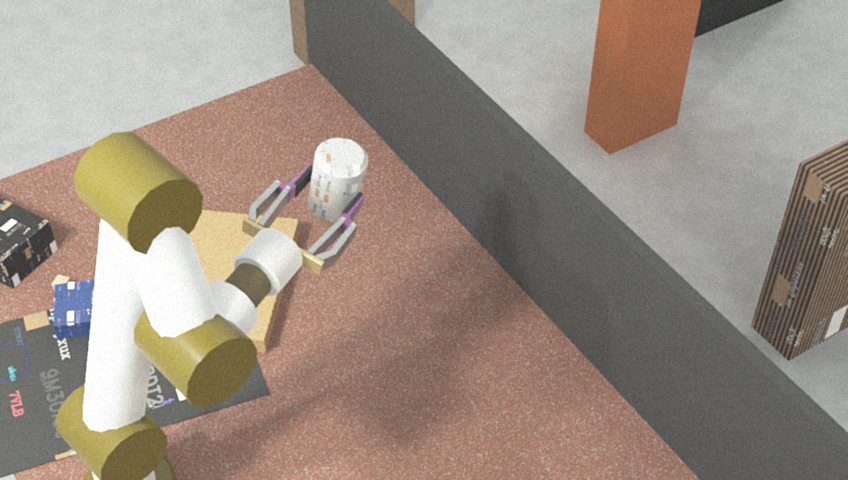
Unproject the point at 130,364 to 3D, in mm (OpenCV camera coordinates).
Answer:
(-333, 141, 1380)

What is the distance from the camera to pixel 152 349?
4.328 feet

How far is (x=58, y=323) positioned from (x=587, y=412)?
2.509 feet

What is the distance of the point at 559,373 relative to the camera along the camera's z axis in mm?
1735

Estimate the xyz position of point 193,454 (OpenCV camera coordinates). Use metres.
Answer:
(-0.310, 0.288, 1.636)

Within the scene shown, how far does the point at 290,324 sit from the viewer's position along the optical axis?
179.7 centimetres

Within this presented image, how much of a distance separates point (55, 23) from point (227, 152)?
205.7 cm

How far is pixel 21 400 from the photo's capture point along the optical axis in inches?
66.75

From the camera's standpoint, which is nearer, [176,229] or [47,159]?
[176,229]

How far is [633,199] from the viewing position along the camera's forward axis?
3308 mm

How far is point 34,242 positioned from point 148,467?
1.711ft

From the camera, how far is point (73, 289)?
5.903 feet

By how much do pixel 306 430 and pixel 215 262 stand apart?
32.7 cm

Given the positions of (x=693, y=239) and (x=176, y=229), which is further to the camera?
(x=693, y=239)

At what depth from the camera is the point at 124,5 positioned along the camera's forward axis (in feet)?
12.912

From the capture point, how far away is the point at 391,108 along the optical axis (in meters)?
2.006

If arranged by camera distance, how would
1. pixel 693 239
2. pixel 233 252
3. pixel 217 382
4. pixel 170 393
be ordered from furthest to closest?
1. pixel 693 239
2. pixel 233 252
3. pixel 170 393
4. pixel 217 382
